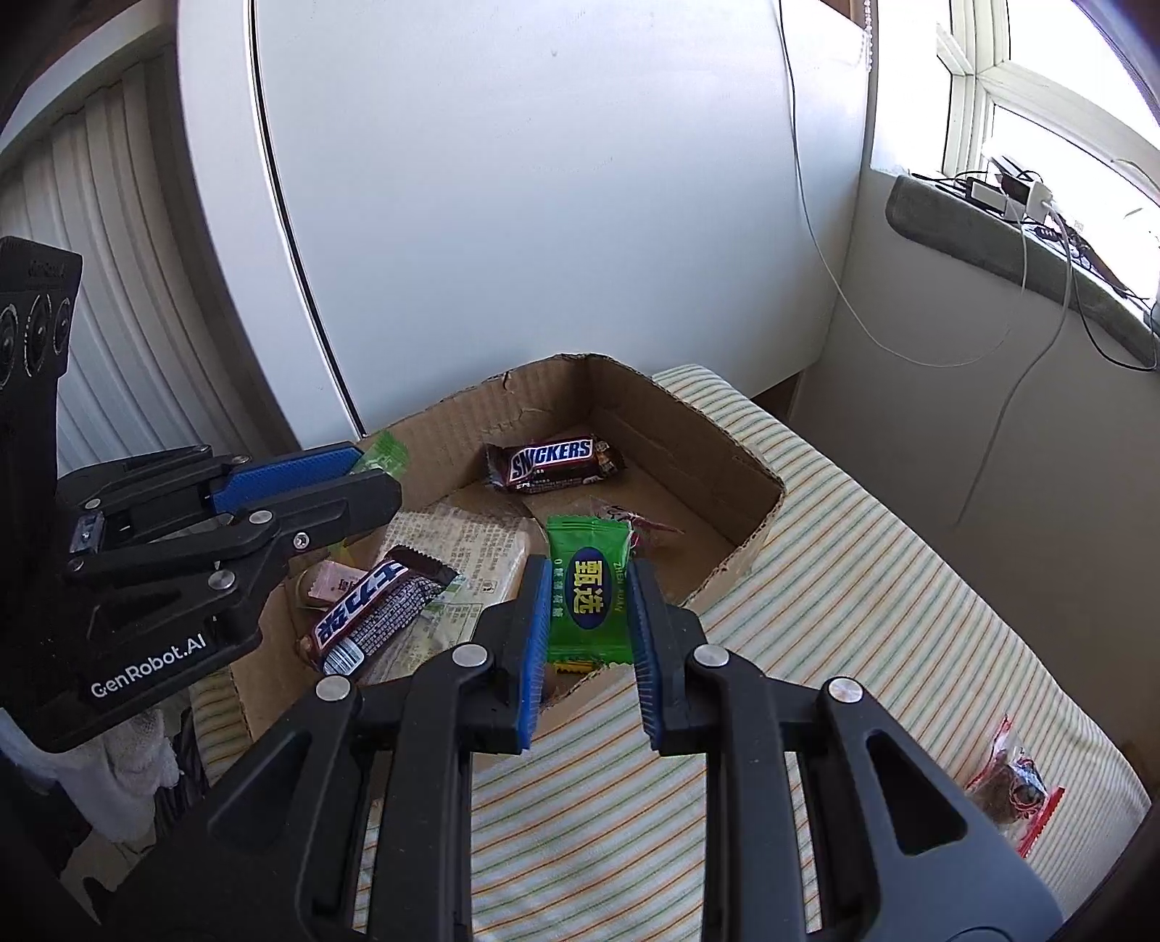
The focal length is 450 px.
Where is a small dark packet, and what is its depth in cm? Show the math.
Pixel: (586, 459)
Edge pixels: (487, 470), (622, 459)
Apparent size = √((622 - 487)² + (470 - 459)²) = 135 px
Physical size ≈ 8.2 cm
Distance = focal length × physical size / apparent size = 450 × 8.2 / 135 = 27.3 cm
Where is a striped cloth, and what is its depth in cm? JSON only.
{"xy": [586, 829], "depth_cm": 13.9}
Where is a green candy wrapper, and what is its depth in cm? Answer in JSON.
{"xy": [589, 548], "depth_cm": 12.4}
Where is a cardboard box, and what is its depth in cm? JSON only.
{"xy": [686, 475], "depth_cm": 25.6}
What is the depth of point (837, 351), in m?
0.57
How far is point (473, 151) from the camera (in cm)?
20.5
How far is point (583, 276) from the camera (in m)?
0.30
